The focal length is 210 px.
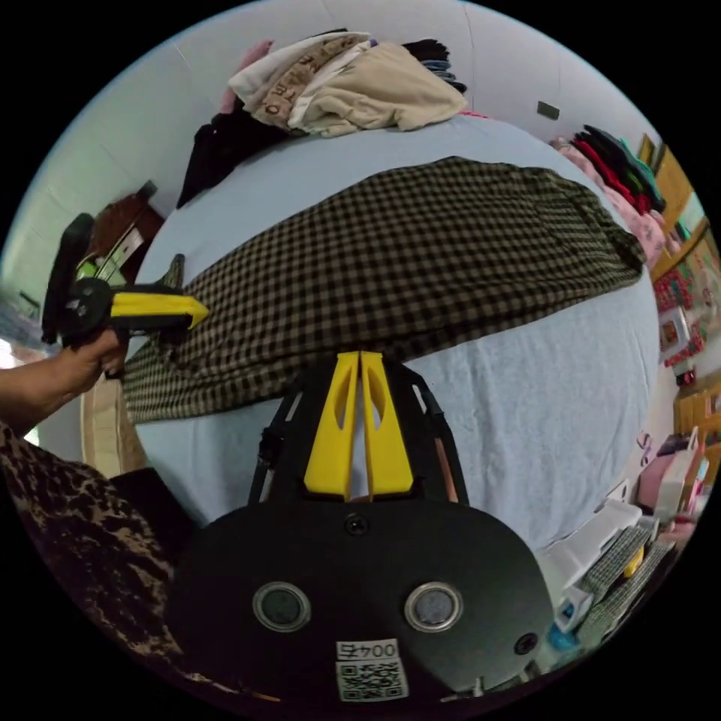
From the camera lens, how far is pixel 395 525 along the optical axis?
0.045m
